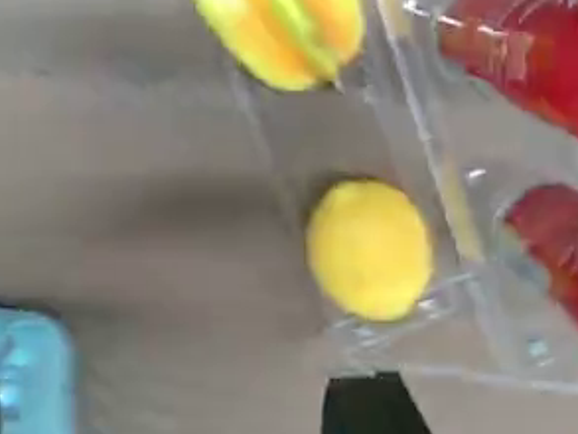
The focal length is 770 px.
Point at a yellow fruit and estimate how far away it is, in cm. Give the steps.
Position in the image: (369, 245)
Endpoints: (309, 219), (429, 279)
Size in pixels = sqrt((429 - 309)^2 + (279 - 219)^2) = 134 px
True size ≈ 7.2 cm
Depth = focal length * true size / size in pixels = 770 * 7.2 / 134 = 41.4 cm
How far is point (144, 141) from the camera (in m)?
0.43
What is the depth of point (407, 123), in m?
0.44
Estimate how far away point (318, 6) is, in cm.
36.4
